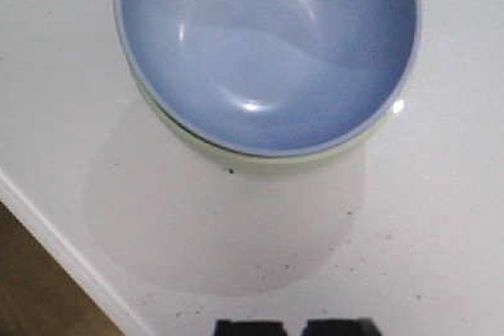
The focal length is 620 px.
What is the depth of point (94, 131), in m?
0.329
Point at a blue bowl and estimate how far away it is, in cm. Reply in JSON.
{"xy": [269, 23], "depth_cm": 33.1}
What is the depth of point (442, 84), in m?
0.353
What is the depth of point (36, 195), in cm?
31.5
